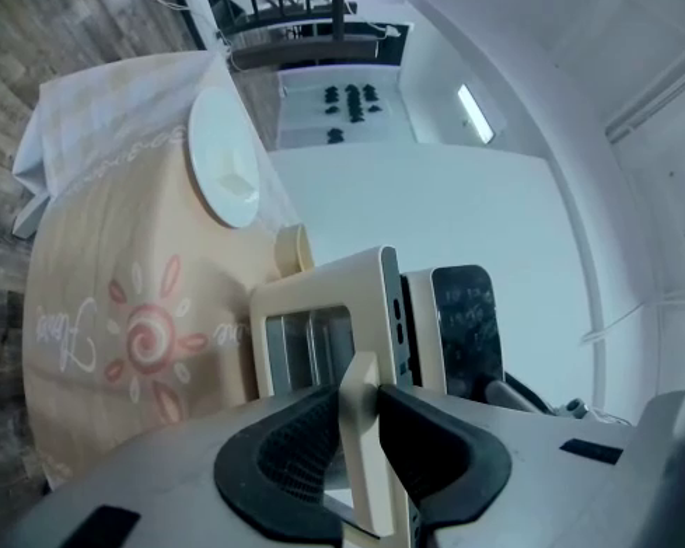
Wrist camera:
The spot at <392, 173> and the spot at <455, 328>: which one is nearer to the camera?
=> the spot at <455, 328>
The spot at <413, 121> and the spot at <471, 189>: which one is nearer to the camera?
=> the spot at <471, 189>
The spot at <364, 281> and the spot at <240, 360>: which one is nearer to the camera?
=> the spot at <364, 281>
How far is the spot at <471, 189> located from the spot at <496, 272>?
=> 36.4 cm
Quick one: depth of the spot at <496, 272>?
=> 71.3 cm
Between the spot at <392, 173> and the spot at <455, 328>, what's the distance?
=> 76.6 cm
